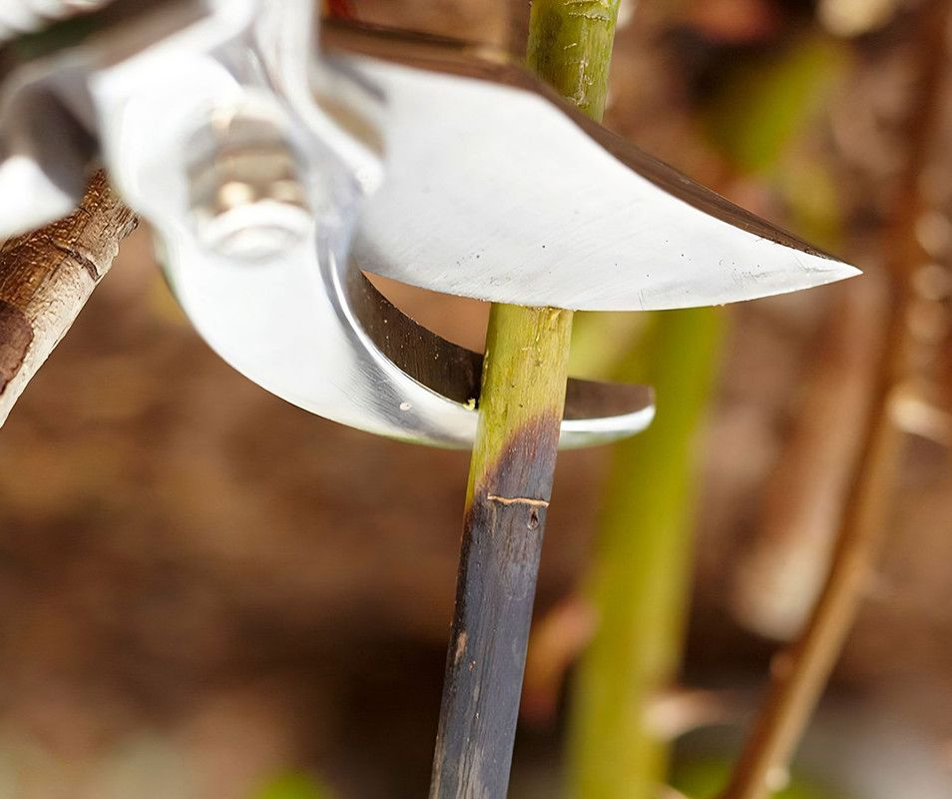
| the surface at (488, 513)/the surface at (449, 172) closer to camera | surface at (449, 172) |
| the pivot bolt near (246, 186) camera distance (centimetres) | 12.8 |
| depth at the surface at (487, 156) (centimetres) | 13.7 |
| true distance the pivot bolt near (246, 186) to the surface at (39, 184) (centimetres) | 2.1 |
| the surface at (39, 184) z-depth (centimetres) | 13.3 |
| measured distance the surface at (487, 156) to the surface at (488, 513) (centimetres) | 4.7 |
